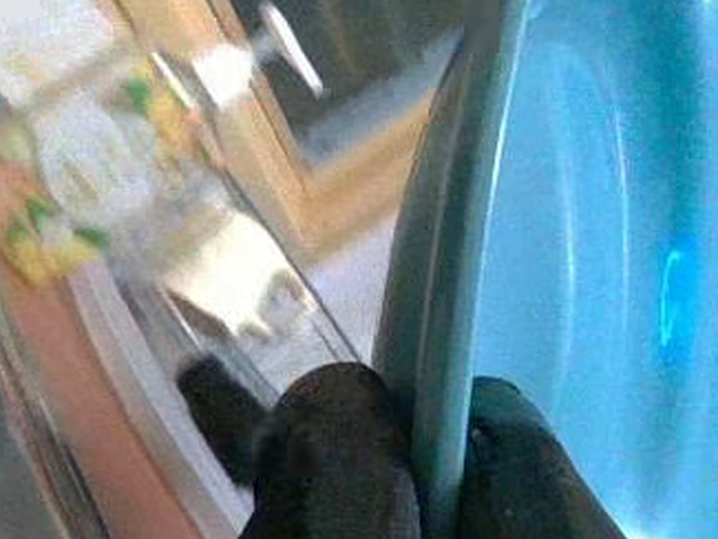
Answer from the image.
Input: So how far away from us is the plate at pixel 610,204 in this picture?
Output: Roughly 7.7 in.
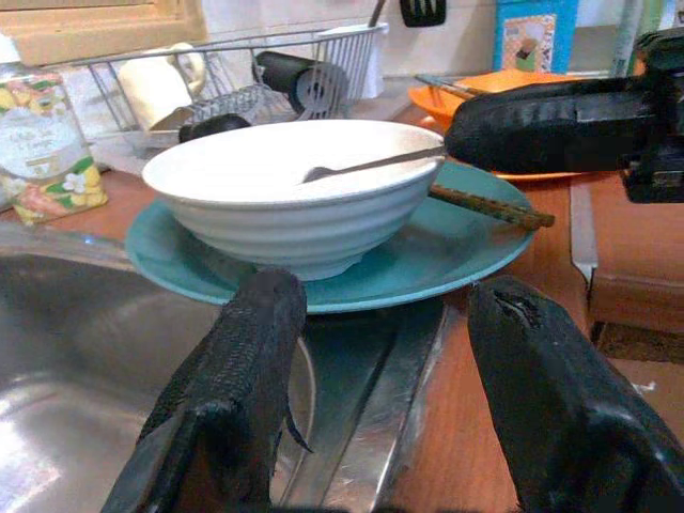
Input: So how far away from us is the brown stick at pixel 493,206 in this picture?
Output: Roughly 8.9 in.
